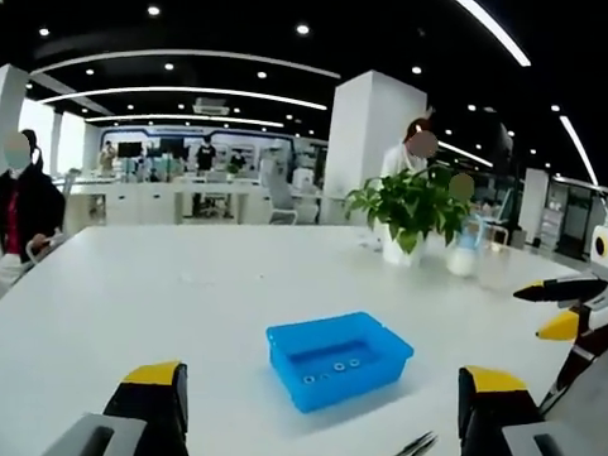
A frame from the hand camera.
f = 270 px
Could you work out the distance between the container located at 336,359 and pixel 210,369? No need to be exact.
7 inches

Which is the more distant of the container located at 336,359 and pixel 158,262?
pixel 158,262

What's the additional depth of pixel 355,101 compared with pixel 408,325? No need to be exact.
106 inches

